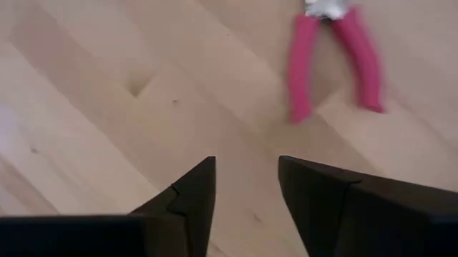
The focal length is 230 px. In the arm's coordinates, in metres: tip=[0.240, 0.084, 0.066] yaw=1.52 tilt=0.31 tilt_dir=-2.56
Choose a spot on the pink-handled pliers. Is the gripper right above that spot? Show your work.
Pink-handled pliers: at (369, 78)
Where the gripper would land: (259, 139)
Error right in the picture ~ 0.078 m
Error up in the picture ~ 0.047 m
Picture right, in the arm's axes = (cos(yaw), sin(yaw)) = (cos(1.52), sin(1.52)) = (0.051, 0.999)
Picture up, in the arm's axes = (-sin(yaw), cos(yaw)) = (-0.999, 0.051)
Move = error right * picture right + error up * picture up = 0.078 * (0.051, 0.999) + 0.047 * (-0.999, 0.051) = (-0.043, 0.080) m
Target = tip + move = (0.240, 0.084) + (-0.043, 0.080) = (0.197, 0.164) m
Distance to move = sqrt((-0.043)**2 + 0.080**2) = 0.091 m
Lined up (within 0.02 m)? 0.091 >= 0.02, so no
